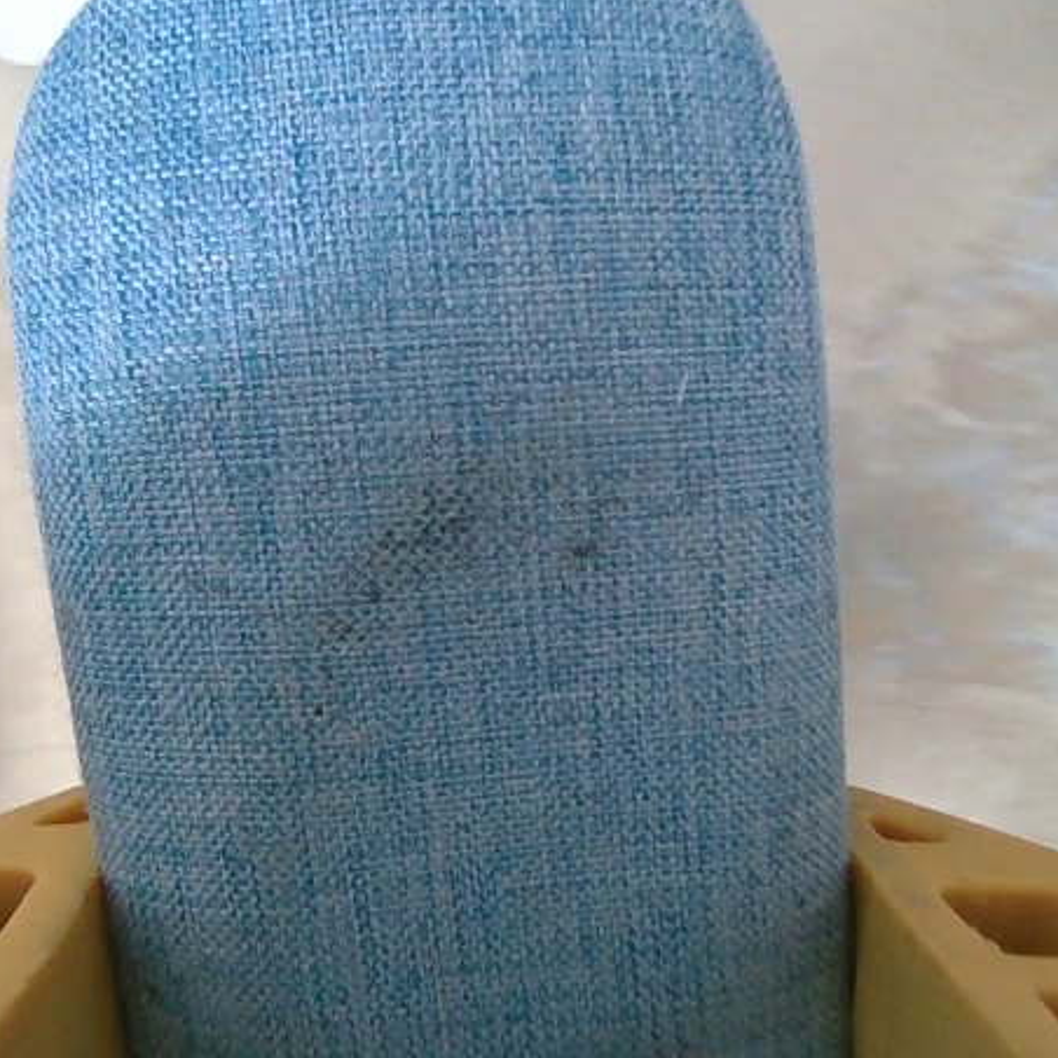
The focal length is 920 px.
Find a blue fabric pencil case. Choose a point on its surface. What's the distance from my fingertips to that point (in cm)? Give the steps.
Where the fingertips would meet: pixel (515, 841), depth ≈ 9.4 cm
Blue fabric pencil case: pixel (431, 520), depth ≈ 6.1 cm
Ahead = object depth − fingertip depth = 6.1 − 9.4 = -3.3 cm
Right of the fingertips ≈ -0.6 cm
Down from the fingertips ≈ -3.4 cm
Total distance = √(ahead² + right² + down²) = √((-3.3)² + (-0.6)² + (-3.4)²) = 4.8 cm
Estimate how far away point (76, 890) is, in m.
0.068
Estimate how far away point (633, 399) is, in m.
0.061
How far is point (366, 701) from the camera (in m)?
0.062
